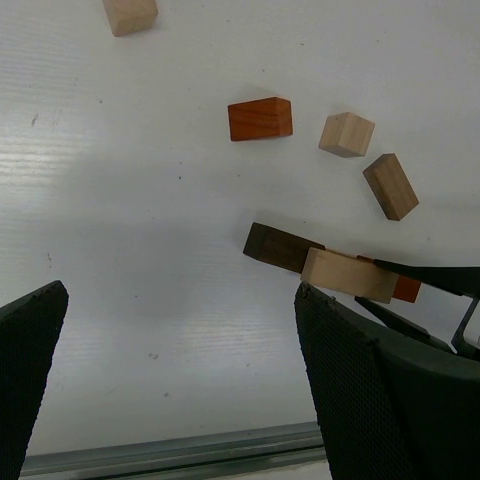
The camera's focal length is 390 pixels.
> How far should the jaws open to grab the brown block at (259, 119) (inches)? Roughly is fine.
~1 inch.
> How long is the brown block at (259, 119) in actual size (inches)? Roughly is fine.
~2 inches.
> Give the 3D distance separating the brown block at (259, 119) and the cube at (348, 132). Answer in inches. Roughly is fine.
~3 inches.
